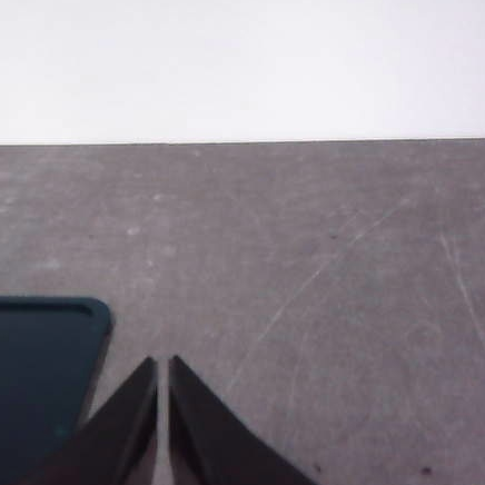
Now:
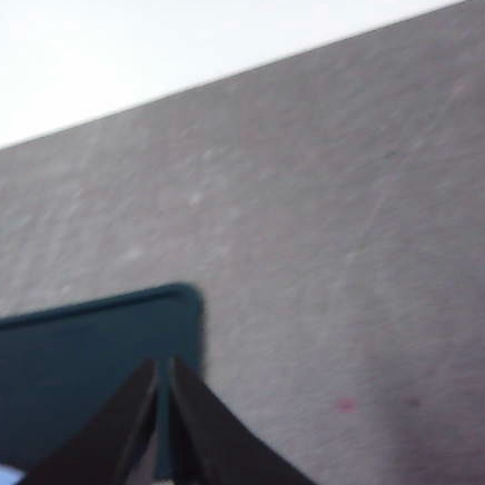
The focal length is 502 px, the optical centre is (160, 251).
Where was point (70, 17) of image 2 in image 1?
[58, 40]
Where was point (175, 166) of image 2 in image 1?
[120, 199]
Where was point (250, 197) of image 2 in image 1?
[189, 241]
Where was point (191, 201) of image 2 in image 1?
[128, 232]
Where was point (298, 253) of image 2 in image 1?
[226, 299]
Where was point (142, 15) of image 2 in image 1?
[129, 61]
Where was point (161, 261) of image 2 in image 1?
[79, 277]
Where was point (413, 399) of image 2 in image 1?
[319, 466]
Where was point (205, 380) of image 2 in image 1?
[89, 402]
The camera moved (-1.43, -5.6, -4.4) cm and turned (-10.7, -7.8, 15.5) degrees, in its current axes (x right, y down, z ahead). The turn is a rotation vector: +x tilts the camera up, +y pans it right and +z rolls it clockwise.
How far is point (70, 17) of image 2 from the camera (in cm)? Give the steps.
In image 1: (58, 40)
Lens distortion: small
With the camera's turn undone = (58, 40) rotated by (10.7, 7.8, -15.5) degrees = (52, -43)
Parallax in y = -43 − 17 = -60 px
Pixels from centre = -43 − 251 = -294 px
Depth = (focal length × move down − pixels from centre × move ahead) / parallax = (502 × (-5.6) − (-294) × (-4.4)) / (-60) = (-2811.2 − 1293.6) / (-60) = -4104.8 / (-60) = 68.4 cm
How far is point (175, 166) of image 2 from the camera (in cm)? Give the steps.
In image 1: (120, 199)
Lens distortion: small
With the camera's turn undone = (120, 199) rotated by (10.7, 7.8, -15.5) degrees = (162, 106)
Parallax in y = 106 − 166 = -60 px
Pixels from centre = 106 − 251 = -145 px
Depth = (focal length × move down − pixels from centre × move ahead) / parallax = (502 × (-5.6) − (-145) × (-4.4)) / (-60) = (-2811.2 − 638) / (-60) = -3449.2 / (-60) = 57.5 cm
